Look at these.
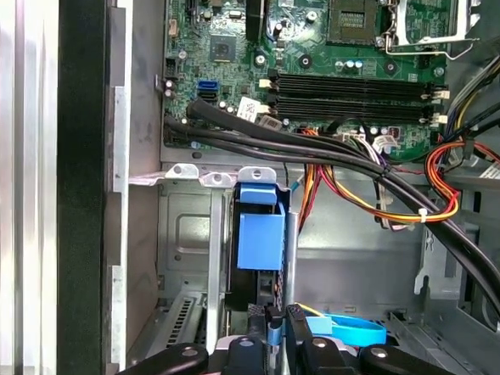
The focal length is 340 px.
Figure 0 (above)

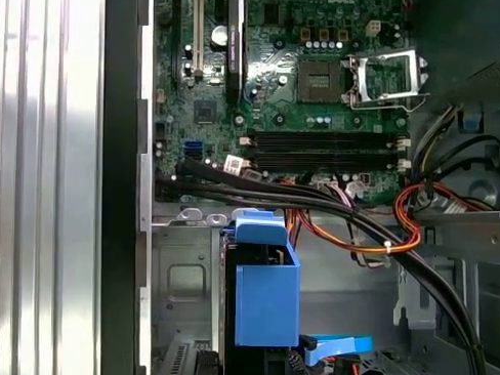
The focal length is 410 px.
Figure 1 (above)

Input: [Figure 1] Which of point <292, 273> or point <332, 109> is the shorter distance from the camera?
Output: Point <292, 273>.
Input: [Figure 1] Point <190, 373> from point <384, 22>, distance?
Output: 36.7 centimetres.
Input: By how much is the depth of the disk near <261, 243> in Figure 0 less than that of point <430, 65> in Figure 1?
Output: 22.2 centimetres.
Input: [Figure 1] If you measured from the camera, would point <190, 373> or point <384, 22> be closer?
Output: Point <190, 373>.
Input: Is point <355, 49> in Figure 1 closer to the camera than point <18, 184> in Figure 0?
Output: No.
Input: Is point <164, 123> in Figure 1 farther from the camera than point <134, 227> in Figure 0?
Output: Yes.
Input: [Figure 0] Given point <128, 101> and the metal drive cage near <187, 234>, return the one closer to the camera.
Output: Point <128, 101>.
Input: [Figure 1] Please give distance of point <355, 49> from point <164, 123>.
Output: 19.9 centimetres.
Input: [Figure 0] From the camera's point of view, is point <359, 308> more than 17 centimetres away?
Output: Yes.
